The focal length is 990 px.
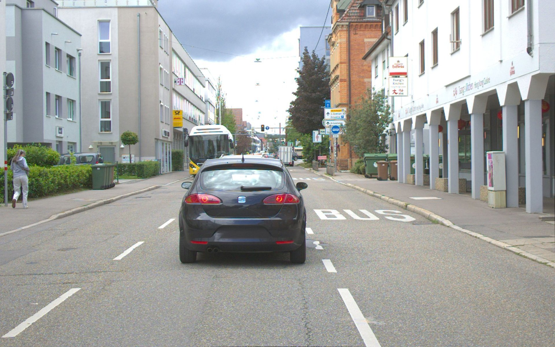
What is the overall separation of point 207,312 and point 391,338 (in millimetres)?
2021

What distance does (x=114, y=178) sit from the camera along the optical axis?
1651 inches

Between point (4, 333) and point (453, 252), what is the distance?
8.51m

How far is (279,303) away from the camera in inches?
397

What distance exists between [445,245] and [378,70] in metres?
62.4

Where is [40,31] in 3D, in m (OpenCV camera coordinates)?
(-12.76, -7.45, 53.85)

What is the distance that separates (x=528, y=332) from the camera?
334 inches

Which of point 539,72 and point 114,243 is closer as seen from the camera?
point 114,243

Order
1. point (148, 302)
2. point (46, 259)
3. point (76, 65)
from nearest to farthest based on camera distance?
point (148, 302), point (46, 259), point (76, 65)

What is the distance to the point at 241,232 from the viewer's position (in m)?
12.6

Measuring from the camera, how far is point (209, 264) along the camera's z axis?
13.3m

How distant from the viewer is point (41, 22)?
5388cm

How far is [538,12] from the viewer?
71.3 feet

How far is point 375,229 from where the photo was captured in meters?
19.8

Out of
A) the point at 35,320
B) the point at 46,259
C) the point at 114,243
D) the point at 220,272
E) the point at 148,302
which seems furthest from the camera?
the point at 114,243

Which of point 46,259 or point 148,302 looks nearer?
point 148,302

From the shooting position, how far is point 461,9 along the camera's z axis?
31798 mm

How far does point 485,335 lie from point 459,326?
47cm

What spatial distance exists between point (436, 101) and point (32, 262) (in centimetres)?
2603

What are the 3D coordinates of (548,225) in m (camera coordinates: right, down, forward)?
(5.54, 1.11, 20.08)

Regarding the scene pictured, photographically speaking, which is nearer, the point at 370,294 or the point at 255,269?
the point at 370,294

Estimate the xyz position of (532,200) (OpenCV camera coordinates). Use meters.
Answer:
(6.80, 0.80, 26.23)

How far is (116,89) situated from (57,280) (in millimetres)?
61413
